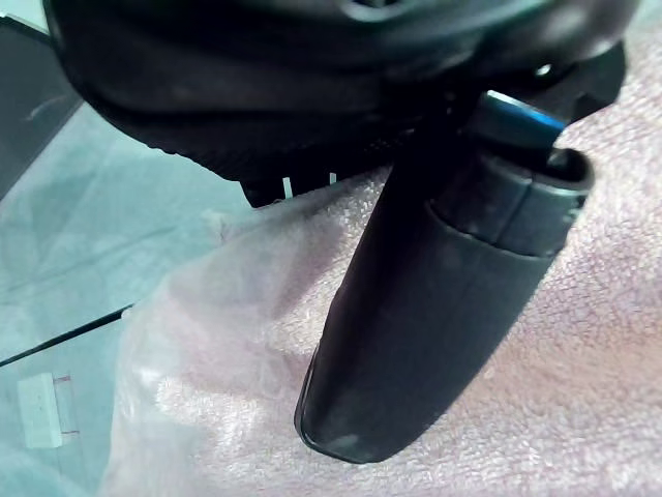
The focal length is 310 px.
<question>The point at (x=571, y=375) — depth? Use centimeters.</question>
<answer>Roughly 7.8 cm.</answer>
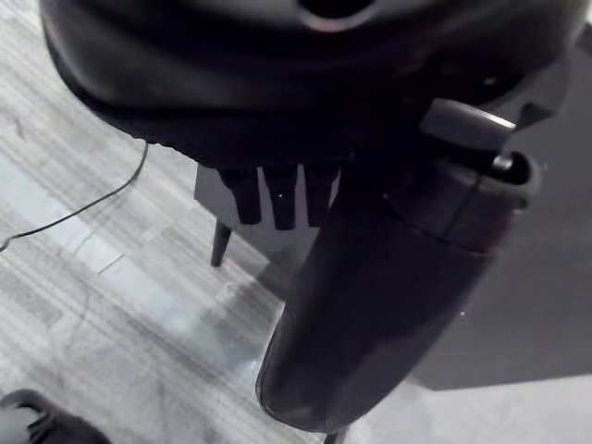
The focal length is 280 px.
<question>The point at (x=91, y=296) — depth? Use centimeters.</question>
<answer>Roughly 54.2 cm.</answer>
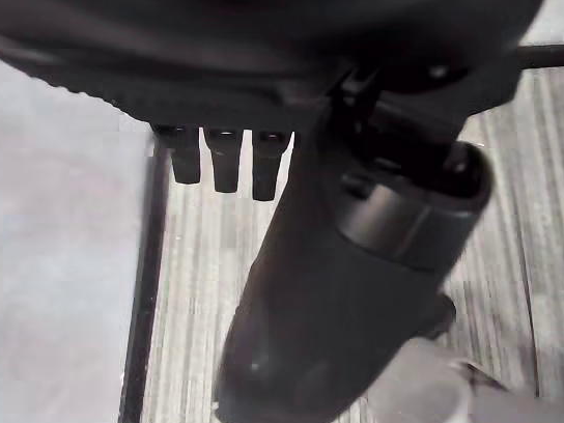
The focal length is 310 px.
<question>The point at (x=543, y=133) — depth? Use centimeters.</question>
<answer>Roughly 57.9 cm.</answer>
